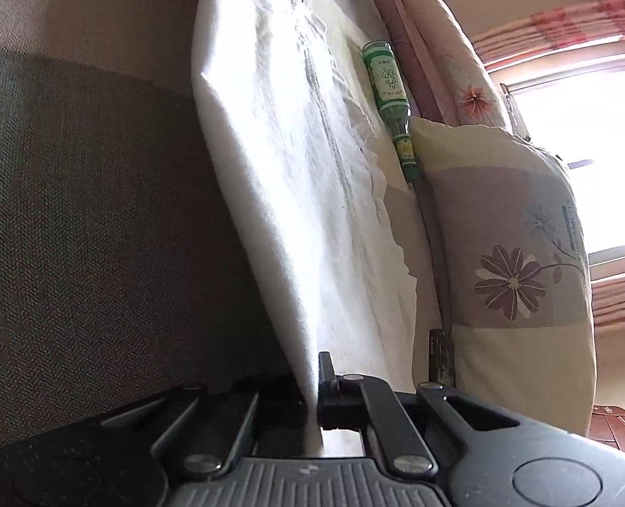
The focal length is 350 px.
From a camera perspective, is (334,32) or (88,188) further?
(334,32)

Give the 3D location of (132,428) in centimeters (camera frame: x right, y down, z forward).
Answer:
(-4.0, 3.8, 6.5)

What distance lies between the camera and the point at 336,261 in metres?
0.254

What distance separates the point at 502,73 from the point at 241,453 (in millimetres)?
2816

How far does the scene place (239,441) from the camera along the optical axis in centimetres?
6.2

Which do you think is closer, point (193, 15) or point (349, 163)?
point (193, 15)

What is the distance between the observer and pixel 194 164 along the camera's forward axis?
168mm

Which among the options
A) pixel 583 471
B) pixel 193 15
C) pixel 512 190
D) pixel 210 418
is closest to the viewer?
pixel 583 471

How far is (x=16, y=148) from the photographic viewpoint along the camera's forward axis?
0.092 meters

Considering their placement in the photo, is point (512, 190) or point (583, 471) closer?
point (583, 471)

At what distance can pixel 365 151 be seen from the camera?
387mm

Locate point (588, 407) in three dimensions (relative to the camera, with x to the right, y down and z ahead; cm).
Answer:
(46.0, 24.3, 41.1)

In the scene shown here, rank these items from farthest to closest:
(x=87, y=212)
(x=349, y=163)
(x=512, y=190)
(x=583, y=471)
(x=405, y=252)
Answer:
1. (x=512, y=190)
2. (x=405, y=252)
3. (x=349, y=163)
4. (x=87, y=212)
5. (x=583, y=471)

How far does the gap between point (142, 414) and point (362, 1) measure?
91.6 cm

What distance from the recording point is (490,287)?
43.8 centimetres

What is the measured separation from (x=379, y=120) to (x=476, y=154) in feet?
0.520

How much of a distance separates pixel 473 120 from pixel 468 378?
53.1cm

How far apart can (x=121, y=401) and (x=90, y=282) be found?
0.045 meters

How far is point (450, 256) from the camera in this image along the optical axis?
483 millimetres

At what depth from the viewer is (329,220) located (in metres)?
0.262

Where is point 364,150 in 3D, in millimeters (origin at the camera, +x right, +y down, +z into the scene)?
(58, -116, 384)

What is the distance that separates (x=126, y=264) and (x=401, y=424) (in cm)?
11.3

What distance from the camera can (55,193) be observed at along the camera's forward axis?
0.105 meters
